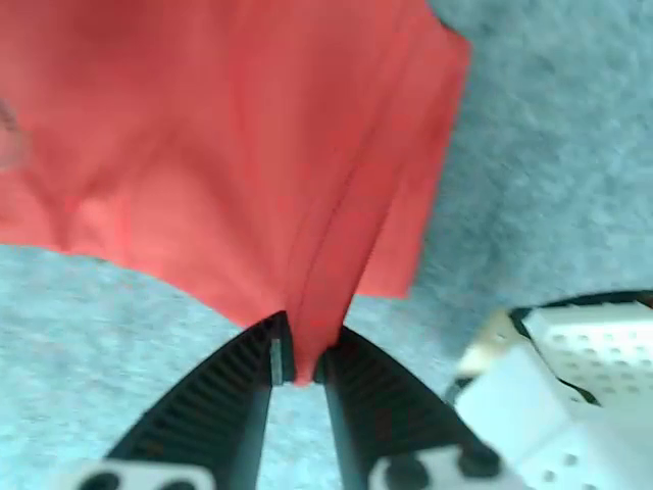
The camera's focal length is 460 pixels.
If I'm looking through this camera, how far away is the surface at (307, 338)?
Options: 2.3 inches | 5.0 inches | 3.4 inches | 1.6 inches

5.0 inches

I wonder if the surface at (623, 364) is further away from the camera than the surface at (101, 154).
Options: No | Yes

Yes

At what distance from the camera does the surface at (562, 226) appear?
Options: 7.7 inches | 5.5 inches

7.7 inches

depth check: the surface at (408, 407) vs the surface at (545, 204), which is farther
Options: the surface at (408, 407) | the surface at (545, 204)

the surface at (545, 204)

